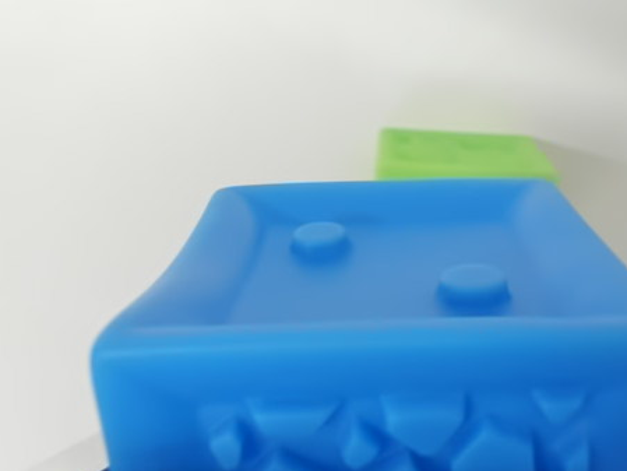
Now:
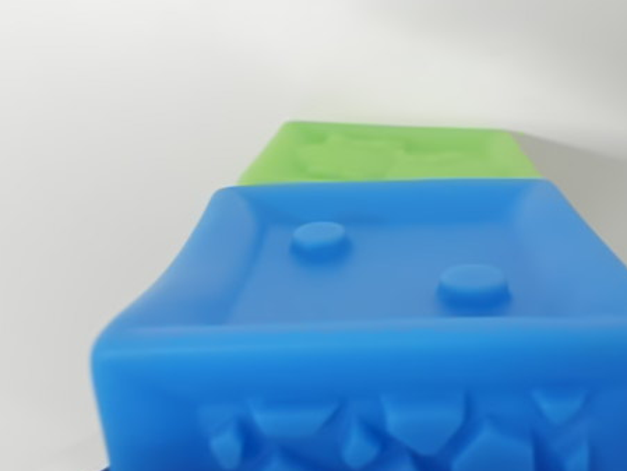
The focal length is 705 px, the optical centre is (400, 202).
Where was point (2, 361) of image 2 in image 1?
hidden
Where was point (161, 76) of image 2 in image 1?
[305, 97]
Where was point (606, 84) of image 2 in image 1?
[591, 106]
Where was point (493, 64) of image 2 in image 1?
[519, 93]
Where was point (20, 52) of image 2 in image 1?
[216, 80]
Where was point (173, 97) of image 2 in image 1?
[312, 110]
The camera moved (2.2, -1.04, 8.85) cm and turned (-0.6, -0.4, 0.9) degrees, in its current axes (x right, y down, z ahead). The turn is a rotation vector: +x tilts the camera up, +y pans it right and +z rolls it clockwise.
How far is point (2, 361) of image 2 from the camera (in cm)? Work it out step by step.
Same point in image 1: hidden, so can't triangulate
Depth by eye ≈ 18.2 cm
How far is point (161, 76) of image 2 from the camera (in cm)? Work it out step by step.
Same point in image 1: (305, 97)
Lens distortion: small
Corrected for the turn = (305, 97) rotated by (0.6, 0.4, -0.9) degrees = (308, 91)
Disparity in x = 308 - 161 = 147 px
Pixels from centre = 308 - 400 = -92 px
Depth = (focal length × move right - pixels from centre × move ahead) / disparity = (705 × 2.2 - (-92) × 8.85) / 147 = (1551 - (-814.2)) / 147 = 2365.2 / 147 = 16.1 cm
